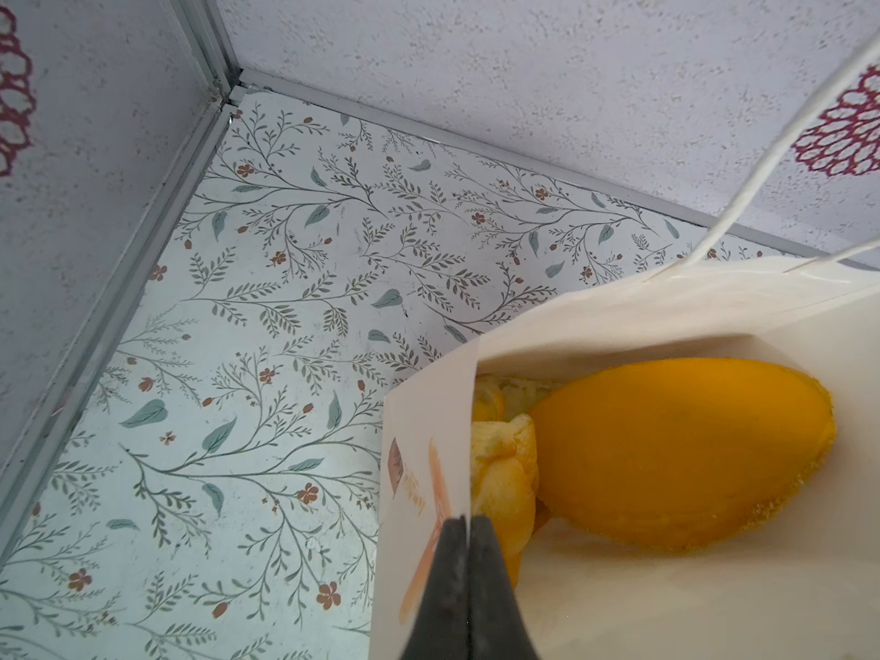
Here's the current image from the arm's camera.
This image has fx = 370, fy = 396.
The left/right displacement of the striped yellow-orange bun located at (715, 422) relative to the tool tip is 104 mm right.
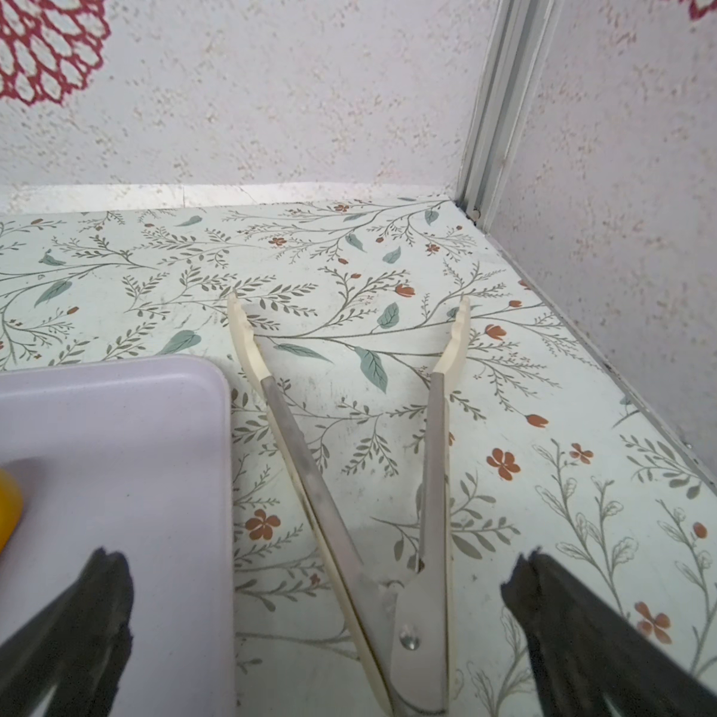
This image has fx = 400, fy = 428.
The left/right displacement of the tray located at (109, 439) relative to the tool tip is 114 mm left.
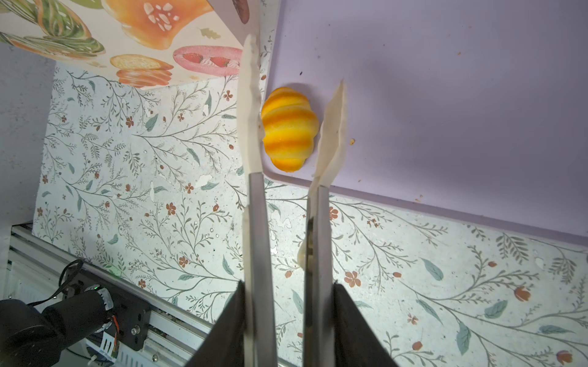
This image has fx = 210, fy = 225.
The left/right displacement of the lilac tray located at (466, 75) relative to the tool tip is 178 mm right.
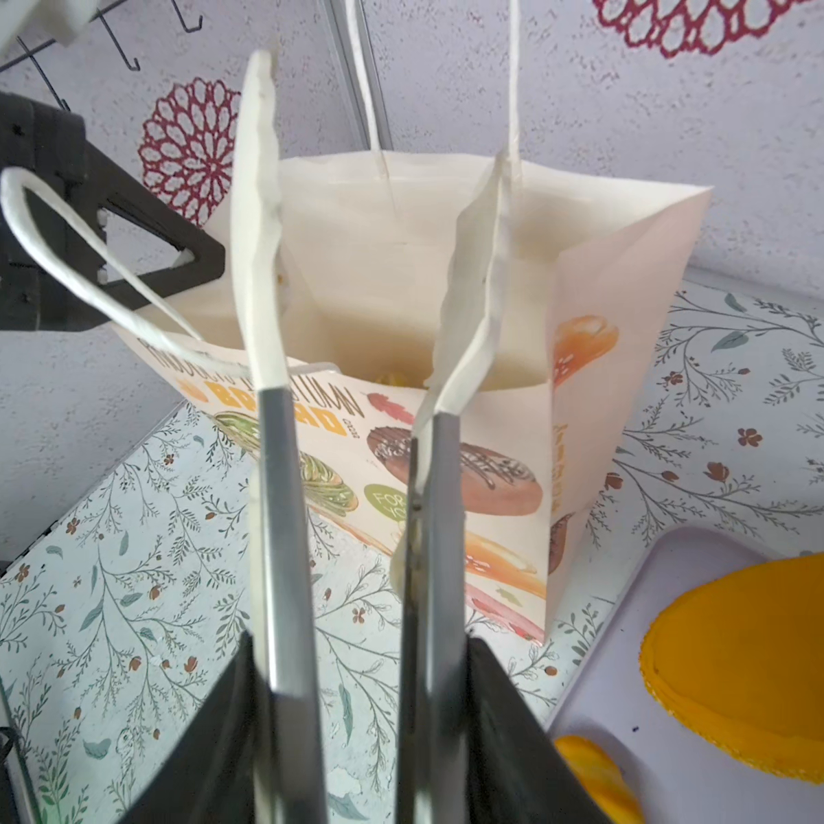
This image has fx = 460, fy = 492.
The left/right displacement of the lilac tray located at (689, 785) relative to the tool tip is 187 mm right.
